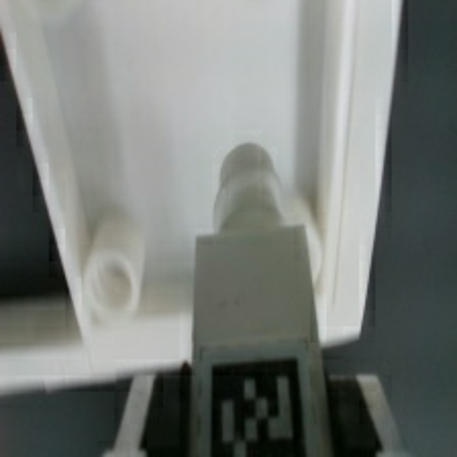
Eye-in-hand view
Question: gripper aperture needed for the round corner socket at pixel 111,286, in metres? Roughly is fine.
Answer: 0.03 m wide.

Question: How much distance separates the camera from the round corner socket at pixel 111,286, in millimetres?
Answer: Around 210 mm.

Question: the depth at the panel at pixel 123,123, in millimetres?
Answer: Roughly 195 mm from the viewpoint.

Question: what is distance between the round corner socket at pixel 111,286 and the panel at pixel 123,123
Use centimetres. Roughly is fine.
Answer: 6 cm or so.

